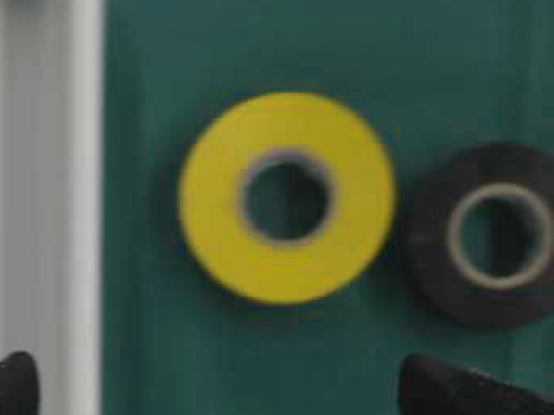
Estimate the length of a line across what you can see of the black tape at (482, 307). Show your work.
Physical span ≈ 6.3 cm
Opposite edges: (449, 163), (548, 311)
Span in the image = √((548 - 449)² + (311 - 163)²) = 178 px
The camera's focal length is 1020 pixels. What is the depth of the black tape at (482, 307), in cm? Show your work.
Distance = focal length × physical span / span in the image = 1020 × 6.3 / 178 = 36.1 cm
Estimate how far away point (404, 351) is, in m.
0.376
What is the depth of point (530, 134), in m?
0.379
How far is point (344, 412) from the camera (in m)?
0.376
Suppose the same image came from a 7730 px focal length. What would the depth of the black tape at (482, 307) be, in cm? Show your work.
Distance = focal length × physical span / span in the image = 7730 × 6.3 / 178 = 273.6 cm
